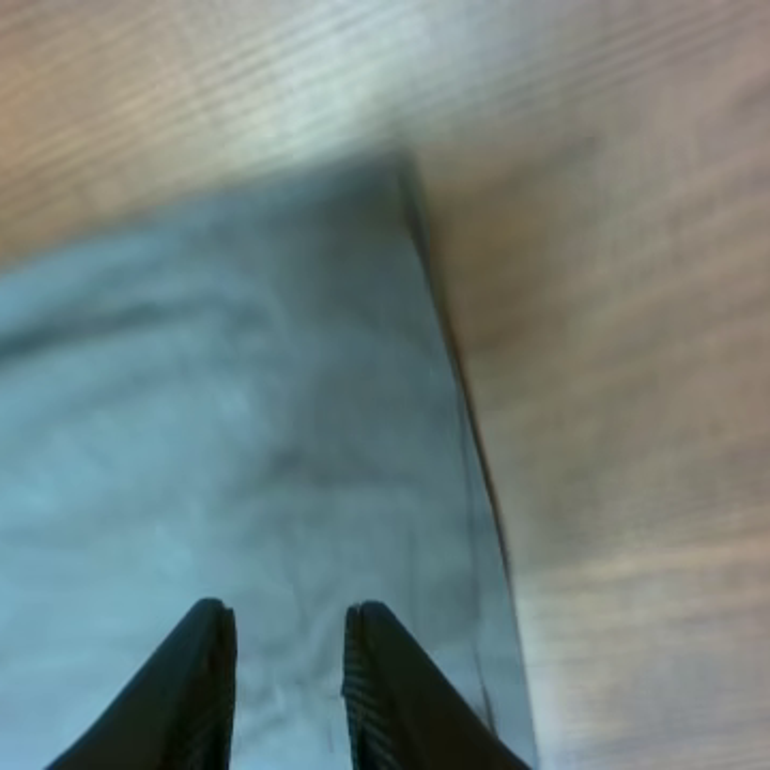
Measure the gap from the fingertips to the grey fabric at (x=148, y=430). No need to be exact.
Close to 6 in.
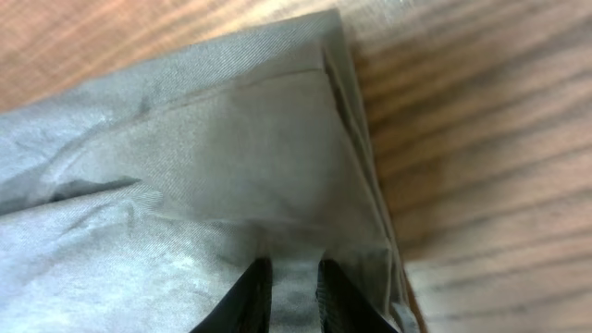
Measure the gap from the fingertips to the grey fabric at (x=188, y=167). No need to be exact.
Close to 2 in.
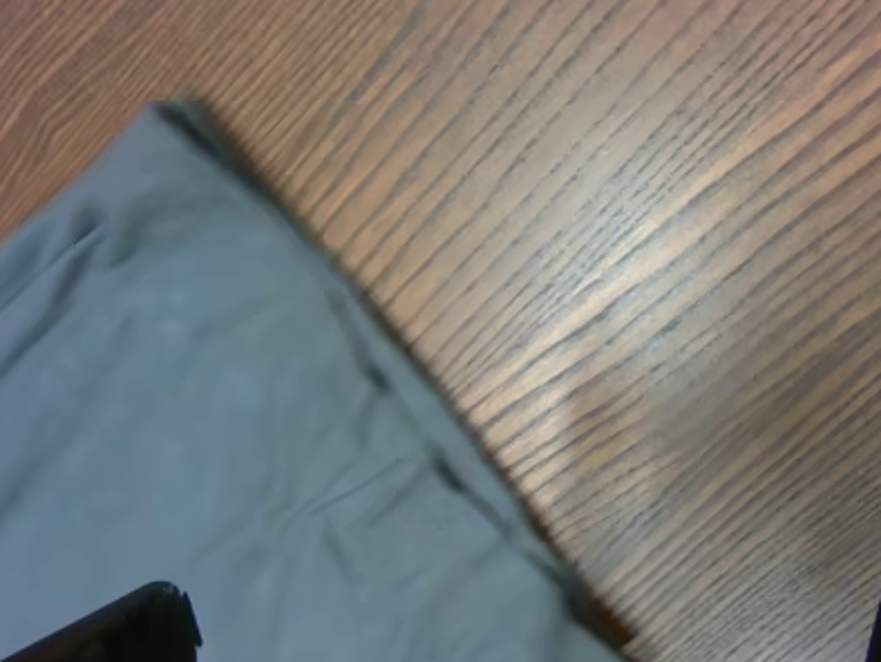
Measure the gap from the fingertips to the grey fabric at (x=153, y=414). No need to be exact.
Close to 10 in.
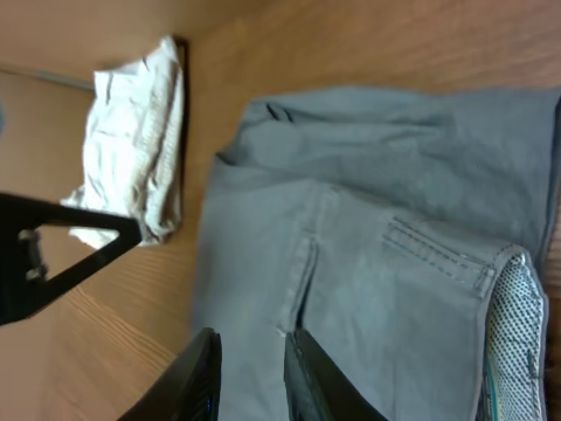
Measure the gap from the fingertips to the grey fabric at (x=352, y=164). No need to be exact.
Close to 7 in.
